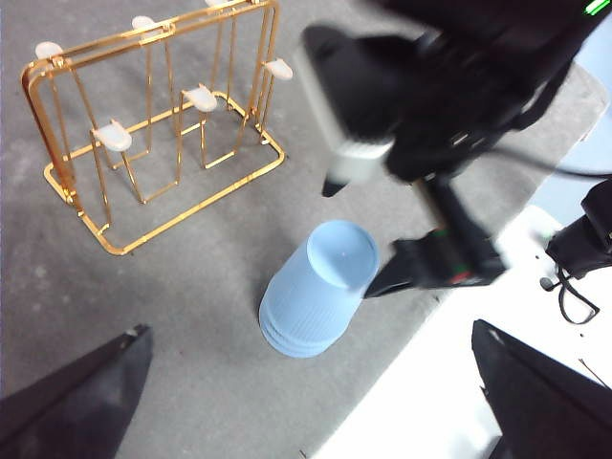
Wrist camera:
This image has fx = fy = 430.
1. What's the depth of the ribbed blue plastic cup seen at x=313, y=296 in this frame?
Roughly 12.9 inches.
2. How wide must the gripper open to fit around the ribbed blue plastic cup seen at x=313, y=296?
About 2.8 inches.
